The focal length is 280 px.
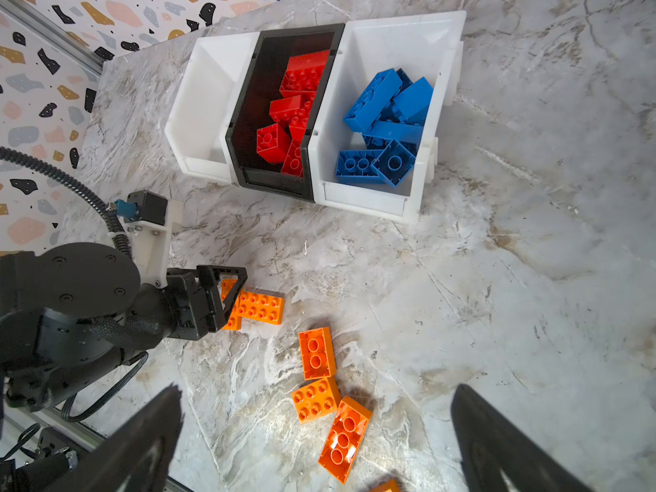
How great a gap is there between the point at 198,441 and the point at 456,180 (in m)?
0.44

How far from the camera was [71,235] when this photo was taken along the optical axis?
0.57 metres

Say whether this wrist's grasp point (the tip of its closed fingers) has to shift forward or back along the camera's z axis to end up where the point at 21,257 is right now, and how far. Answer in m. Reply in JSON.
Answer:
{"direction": "forward", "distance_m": 0.060}

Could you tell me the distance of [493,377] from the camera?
26.2cm

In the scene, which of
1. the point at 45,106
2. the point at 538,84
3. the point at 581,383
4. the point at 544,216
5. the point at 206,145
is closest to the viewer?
the point at 581,383

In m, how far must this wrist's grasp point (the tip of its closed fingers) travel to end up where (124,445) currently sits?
0.05

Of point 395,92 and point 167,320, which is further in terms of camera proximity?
point 395,92

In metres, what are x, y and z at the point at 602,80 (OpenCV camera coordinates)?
(0.262, -0.149, 0.273)

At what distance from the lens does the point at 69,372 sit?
0.638ft

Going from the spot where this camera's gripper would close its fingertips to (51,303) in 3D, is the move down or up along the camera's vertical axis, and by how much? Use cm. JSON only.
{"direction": "up", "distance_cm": 1.9}

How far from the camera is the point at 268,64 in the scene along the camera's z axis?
1.175ft

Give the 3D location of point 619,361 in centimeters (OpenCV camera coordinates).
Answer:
(23.6, 8.7, 23.4)

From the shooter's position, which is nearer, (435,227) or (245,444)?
(435,227)

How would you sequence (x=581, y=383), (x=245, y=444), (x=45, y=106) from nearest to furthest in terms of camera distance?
1. (x=581, y=383)
2. (x=245, y=444)
3. (x=45, y=106)

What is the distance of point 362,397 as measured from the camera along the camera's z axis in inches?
11.79

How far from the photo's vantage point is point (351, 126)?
1.035 feet

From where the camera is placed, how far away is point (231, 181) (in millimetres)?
380

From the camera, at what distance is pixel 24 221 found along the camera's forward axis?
588 millimetres

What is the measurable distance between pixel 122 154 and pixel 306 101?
1.409 feet

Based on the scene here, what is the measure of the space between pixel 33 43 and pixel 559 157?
984 mm

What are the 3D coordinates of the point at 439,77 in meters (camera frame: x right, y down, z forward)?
(0.099, -0.142, 0.250)

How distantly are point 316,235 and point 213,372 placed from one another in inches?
8.88

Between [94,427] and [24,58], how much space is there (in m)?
0.73

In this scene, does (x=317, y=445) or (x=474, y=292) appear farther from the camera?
(x=317, y=445)

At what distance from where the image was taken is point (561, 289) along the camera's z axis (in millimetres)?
256

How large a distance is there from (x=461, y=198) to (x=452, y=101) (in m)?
0.10

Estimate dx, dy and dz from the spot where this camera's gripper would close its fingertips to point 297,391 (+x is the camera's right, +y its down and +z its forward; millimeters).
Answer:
(-29, 102, 213)
